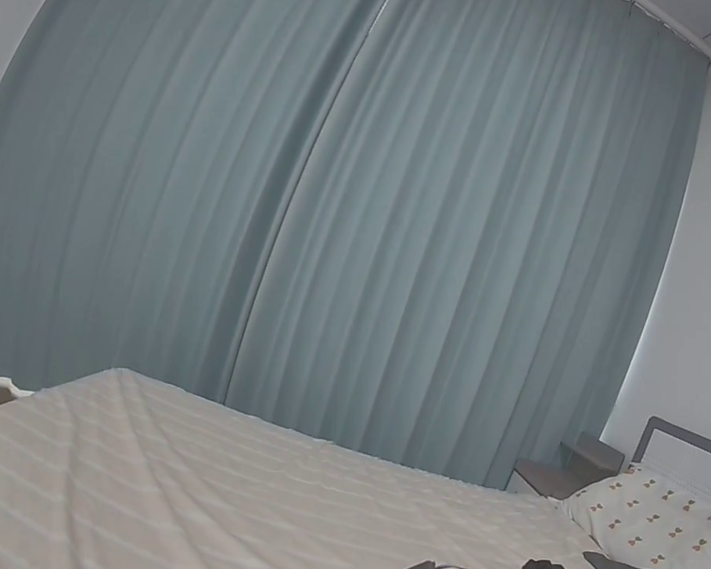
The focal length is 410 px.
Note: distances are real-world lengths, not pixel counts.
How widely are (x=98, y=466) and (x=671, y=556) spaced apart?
1413mm

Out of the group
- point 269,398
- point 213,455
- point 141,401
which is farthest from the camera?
point 269,398

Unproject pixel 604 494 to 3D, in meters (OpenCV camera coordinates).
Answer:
(0.834, 0.698, 1.079)

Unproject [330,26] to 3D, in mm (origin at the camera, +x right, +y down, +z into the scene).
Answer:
(-139, -1093, 1631)

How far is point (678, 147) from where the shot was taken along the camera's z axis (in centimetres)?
162.9

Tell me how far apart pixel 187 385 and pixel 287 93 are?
121.4 cm

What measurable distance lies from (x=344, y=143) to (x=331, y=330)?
73.4cm

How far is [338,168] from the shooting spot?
1.607 metres

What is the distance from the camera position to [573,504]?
111.4cm

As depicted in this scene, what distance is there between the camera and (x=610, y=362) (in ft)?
5.264

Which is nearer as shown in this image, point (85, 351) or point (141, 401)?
point (141, 401)

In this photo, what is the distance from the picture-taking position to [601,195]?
63.79 inches

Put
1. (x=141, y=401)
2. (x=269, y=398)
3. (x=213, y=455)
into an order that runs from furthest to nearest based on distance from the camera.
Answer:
(x=269, y=398), (x=141, y=401), (x=213, y=455)

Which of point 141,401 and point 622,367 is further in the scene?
point 622,367

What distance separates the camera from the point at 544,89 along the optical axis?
1637 millimetres

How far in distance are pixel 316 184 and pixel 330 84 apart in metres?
0.421

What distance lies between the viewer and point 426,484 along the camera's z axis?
1149 mm

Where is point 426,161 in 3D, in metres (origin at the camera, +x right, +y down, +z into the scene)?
(0.272, -0.499, 1.614)

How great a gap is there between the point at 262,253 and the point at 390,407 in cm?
78.5

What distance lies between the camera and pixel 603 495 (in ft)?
3.520

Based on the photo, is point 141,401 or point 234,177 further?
point 234,177

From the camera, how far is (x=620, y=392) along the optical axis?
1.587m

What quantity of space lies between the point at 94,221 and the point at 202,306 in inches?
23.97
